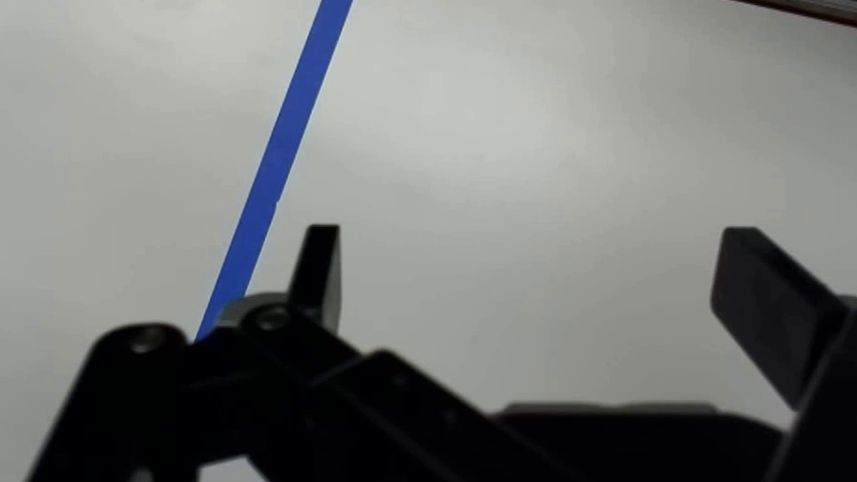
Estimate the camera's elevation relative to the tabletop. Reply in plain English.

The camera is at 46.8 cm.

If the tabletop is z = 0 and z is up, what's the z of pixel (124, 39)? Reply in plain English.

Its height is 0.0 cm.

